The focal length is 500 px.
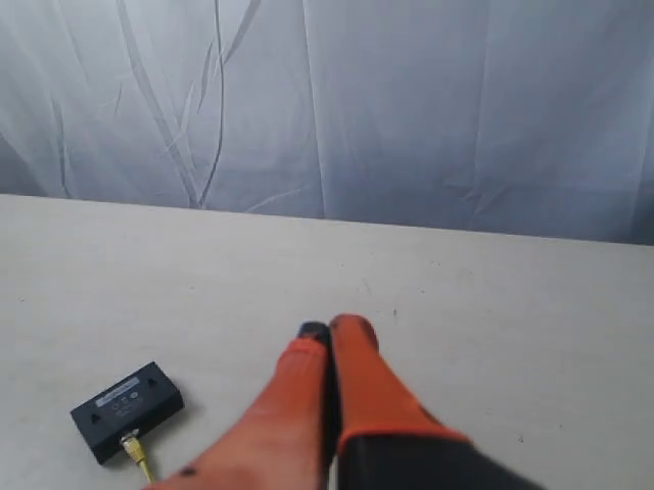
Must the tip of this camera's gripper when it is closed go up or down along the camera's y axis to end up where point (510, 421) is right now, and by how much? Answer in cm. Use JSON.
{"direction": "down", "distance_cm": 14.1}

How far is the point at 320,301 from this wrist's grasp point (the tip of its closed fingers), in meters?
0.484

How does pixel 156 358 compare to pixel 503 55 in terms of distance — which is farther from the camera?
pixel 503 55

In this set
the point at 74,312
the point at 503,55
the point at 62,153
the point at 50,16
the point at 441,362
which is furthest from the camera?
the point at 62,153

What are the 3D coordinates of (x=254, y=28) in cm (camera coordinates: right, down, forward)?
(-10.8, -30.0, 77.2)

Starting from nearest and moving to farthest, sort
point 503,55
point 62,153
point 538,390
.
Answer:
point 538,390 < point 503,55 < point 62,153

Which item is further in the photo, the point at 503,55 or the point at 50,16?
the point at 50,16

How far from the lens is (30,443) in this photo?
0.462 m

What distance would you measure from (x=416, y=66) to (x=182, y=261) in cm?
42.8

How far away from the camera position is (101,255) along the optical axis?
0.713 meters

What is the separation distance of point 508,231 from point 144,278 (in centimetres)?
55.8

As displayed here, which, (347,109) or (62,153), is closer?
(347,109)

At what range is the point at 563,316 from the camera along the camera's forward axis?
0.554 m

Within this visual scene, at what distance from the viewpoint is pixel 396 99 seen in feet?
2.479

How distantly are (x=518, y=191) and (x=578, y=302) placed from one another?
0.246 meters

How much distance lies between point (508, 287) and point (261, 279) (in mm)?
303

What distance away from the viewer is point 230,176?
0.936m

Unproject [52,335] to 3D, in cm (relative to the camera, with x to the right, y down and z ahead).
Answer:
(-31.3, 12.7, 58.3)

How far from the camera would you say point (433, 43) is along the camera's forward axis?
2.292 feet

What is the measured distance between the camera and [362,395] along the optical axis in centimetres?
8.2

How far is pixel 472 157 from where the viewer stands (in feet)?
2.519

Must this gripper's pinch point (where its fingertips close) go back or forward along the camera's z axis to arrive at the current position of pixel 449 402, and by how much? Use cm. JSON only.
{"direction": "forward", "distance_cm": 35.3}

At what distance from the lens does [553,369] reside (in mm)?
497

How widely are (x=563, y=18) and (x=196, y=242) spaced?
1.858 feet

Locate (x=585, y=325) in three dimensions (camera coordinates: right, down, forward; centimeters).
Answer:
(27.7, 10.7, 54.2)

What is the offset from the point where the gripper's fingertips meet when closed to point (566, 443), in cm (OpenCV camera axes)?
(20.3, 15.2, 31.1)

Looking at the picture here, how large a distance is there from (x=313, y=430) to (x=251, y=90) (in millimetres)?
804
